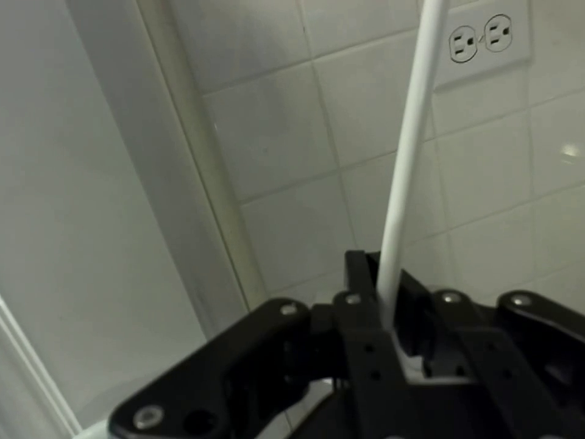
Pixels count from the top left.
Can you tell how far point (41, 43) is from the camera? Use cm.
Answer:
10.5 cm
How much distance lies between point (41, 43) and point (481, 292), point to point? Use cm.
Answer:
54.9 cm
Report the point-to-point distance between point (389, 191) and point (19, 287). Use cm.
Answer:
39.9 cm
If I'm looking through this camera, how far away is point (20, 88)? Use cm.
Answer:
10.7 cm
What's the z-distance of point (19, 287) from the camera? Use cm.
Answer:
12.2 cm
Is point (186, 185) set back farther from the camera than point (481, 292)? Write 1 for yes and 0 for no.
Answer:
0
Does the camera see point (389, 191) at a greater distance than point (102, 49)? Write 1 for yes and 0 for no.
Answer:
1
